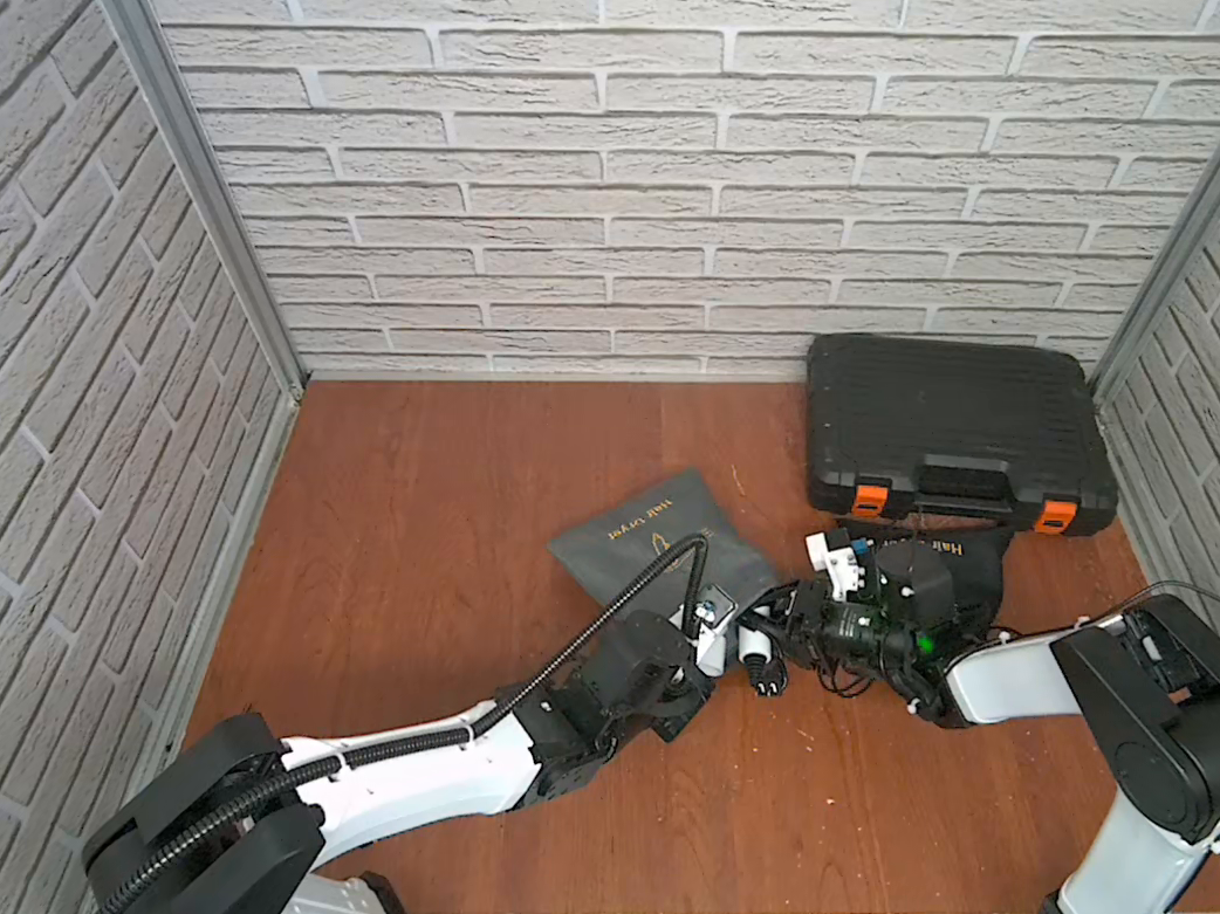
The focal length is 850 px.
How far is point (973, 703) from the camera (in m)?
0.696
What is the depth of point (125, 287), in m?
0.871
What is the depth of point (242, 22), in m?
0.883
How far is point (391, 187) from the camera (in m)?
1.036
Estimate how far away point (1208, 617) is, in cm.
103.7
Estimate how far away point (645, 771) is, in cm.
87.3
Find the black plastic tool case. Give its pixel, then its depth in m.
(1029, 438), 1.069 m
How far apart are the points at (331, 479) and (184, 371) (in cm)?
21.8
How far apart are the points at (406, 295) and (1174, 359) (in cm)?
102.5
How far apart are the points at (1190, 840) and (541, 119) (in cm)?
89.3
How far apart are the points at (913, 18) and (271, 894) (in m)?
0.932
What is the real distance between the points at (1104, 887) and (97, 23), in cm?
116.5
